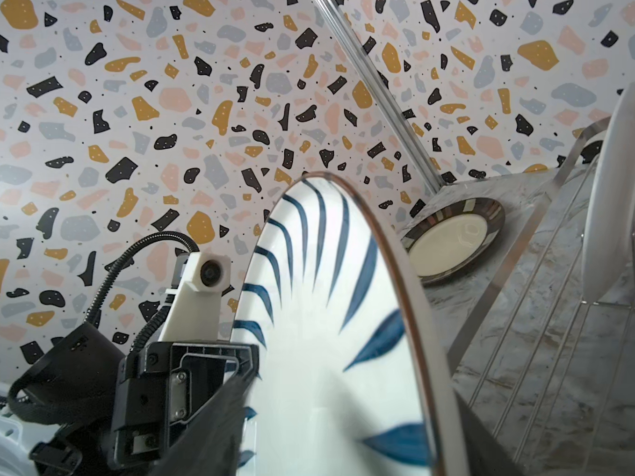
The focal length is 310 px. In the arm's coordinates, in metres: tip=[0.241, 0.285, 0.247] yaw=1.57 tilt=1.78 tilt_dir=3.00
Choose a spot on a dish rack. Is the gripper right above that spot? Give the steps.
Dish rack: at (627, 395)
Where the gripper would land: (338, 401)
Error right in the image: about 0.130 m
Error up in the image: about 0.128 m
Image right, in the arm's axes = (cos(yaw), sin(yaw)) = (cos(1.57), sin(1.57)) = (0.001, 1.000)
Image up, in the arm's axes = (-sin(yaw), cos(yaw)) = (-1.000, 0.001)
Move = error right * image right + error up * image up = 0.130 * (0.001, 1.000) + 0.128 * (-1.000, 0.001) = (-0.128, 0.130) m
New position = tip + move = (0.241, 0.285) + (-0.128, 0.130) = (0.113, 0.415) m
Length of the move = sqrt((-0.128)^2 + 0.130^2) = 0.182 m
Lined up (within 0.02 m)? 0.182 >= 0.02, so no
